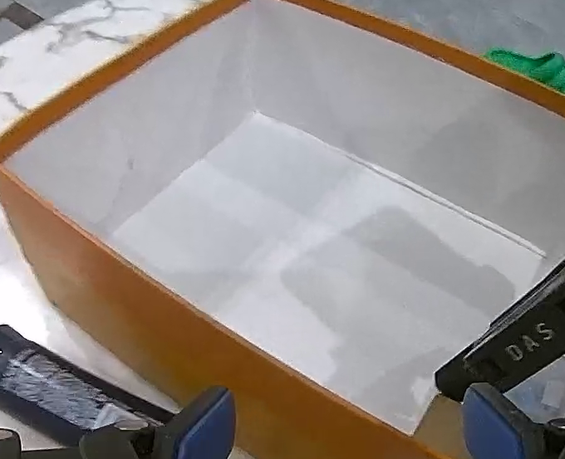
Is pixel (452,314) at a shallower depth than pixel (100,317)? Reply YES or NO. NO
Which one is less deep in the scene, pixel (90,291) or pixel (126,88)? Pixel (90,291)
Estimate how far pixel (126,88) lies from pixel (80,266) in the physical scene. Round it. 12 cm
